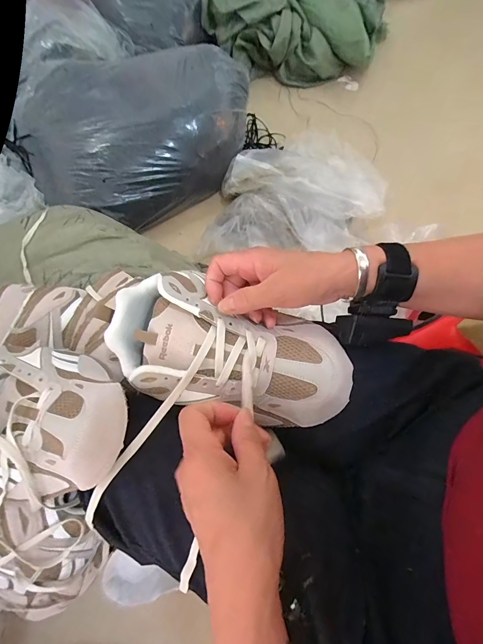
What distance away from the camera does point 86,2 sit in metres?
0.84

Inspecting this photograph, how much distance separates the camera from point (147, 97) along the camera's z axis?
0.74m

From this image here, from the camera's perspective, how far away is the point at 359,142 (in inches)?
40.77

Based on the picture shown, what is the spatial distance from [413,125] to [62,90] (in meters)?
0.99

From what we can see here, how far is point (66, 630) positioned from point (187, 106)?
1.07 metres

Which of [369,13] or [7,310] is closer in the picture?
[7,310]

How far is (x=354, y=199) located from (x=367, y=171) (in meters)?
0.15

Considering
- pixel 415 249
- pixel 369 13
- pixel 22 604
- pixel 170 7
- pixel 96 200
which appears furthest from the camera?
pixel 369 13

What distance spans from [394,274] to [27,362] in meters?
0.38

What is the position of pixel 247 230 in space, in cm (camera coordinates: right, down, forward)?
(1.5, -22.1, 76.5)

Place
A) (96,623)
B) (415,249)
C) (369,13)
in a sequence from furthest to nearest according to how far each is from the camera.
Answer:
(369,13) > (96,623) > (415,249)

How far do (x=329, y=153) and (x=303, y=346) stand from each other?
0.77 m

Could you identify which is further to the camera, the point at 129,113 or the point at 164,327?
the point at 129,113

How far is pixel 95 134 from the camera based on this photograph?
729 millimetres

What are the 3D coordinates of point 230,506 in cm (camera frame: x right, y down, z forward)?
(-0.7, 11.1, 19.2)

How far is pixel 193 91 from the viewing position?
742 millimetres

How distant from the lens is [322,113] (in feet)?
3.33

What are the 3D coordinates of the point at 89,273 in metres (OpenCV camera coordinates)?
(-0.266, -0.086, 0.557)

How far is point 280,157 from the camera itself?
2.676ft

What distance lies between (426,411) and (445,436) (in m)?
0.03

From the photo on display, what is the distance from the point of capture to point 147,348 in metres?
0.31

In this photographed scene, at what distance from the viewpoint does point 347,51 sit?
3.152 feet

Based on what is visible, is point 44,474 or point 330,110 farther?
point 330,110
